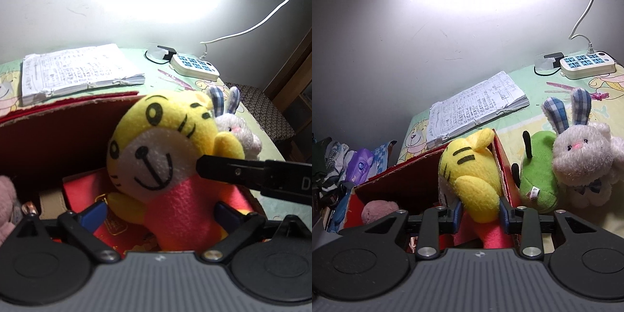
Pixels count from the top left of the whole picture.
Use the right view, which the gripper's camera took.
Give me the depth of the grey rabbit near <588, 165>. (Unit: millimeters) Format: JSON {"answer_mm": 155}
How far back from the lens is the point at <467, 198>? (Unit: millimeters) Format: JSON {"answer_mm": 122}
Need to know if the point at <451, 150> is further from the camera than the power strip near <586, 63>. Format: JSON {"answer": false}
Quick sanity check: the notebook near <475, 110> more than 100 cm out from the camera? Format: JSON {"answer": false}
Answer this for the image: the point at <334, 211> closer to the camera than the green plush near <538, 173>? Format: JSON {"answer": false}
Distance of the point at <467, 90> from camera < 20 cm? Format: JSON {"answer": false}
